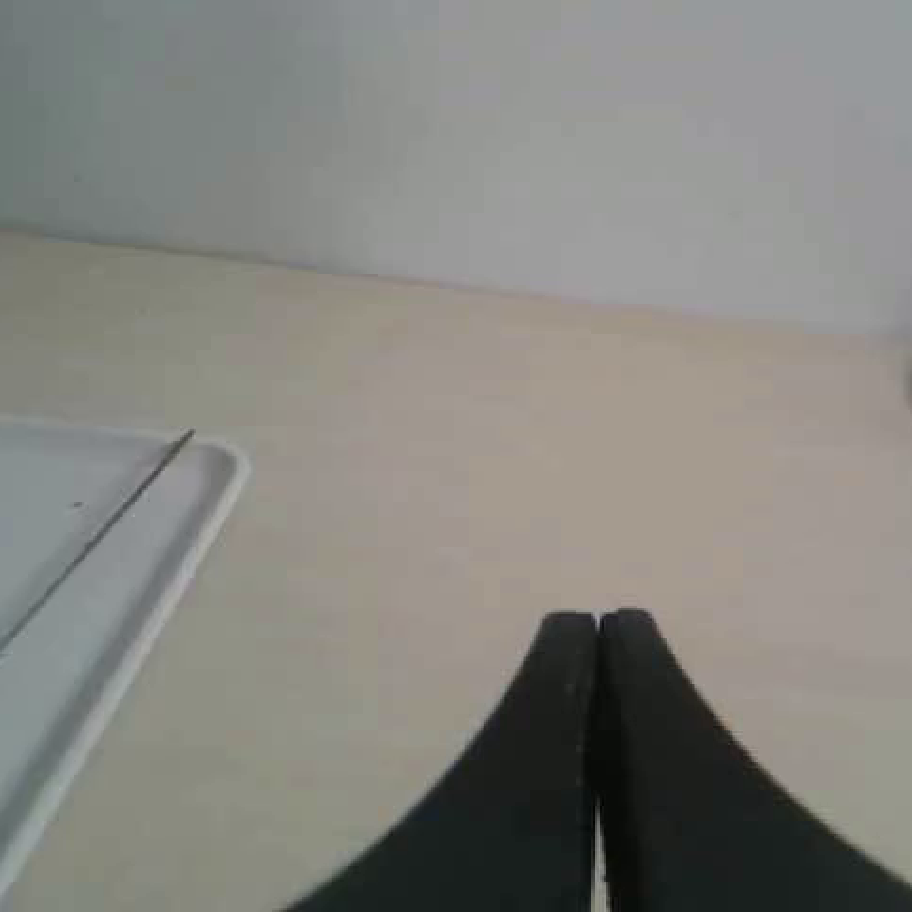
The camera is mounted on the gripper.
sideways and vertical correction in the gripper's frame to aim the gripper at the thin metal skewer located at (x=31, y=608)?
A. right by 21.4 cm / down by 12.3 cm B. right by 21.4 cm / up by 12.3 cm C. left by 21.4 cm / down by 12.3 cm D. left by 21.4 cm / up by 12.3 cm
C.
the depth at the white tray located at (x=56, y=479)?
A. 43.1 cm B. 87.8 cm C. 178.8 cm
A.
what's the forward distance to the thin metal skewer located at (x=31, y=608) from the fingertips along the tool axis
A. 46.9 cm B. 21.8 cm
B.
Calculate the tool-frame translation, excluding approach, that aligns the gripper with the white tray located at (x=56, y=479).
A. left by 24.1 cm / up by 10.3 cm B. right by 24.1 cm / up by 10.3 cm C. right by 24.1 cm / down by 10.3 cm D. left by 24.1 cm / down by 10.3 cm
D.
